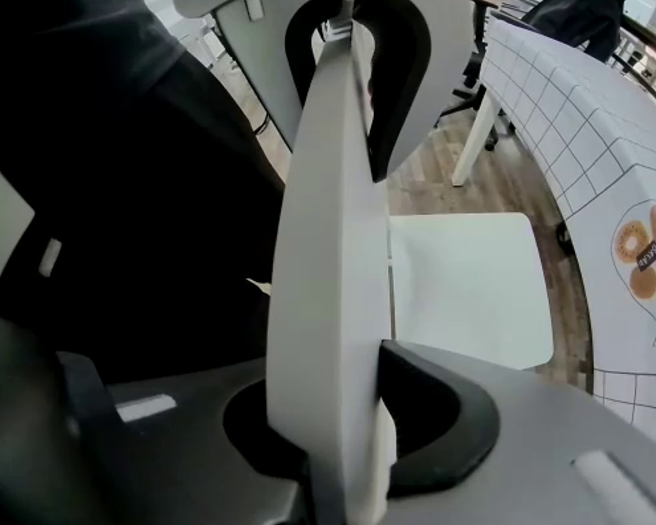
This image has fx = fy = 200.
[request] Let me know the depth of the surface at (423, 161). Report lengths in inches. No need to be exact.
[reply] ~37 in
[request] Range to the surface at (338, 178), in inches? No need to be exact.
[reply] ~2 in
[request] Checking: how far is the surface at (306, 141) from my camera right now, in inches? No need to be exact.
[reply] ~3 in
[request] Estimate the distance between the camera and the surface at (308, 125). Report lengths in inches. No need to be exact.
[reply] ~3 in
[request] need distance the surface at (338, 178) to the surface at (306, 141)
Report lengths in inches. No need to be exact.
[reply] ~1 in
